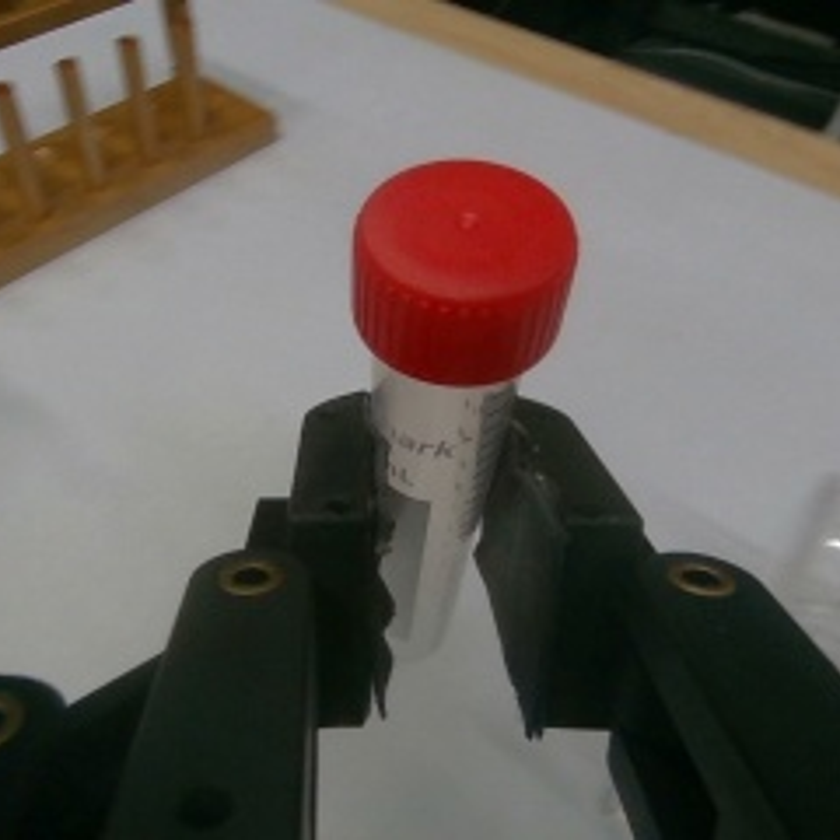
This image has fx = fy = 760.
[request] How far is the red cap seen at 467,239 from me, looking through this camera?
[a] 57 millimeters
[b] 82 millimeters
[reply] a
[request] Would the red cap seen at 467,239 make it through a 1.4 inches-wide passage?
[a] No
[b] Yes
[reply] b
